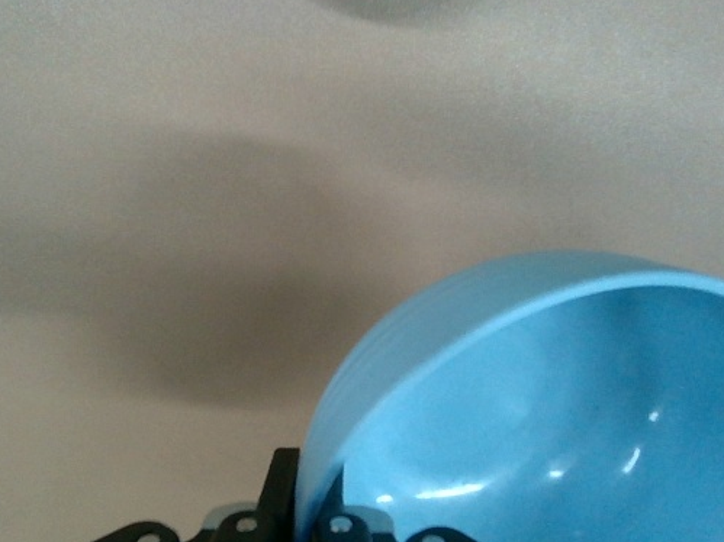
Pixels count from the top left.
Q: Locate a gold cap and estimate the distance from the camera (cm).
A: I can't see the gold cap here.
Q: Point to the blue bowl, then give the depth in cm.
A: [570, 428], 18.5 cm
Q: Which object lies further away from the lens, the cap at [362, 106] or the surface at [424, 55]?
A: No cap in view, so I can't say.
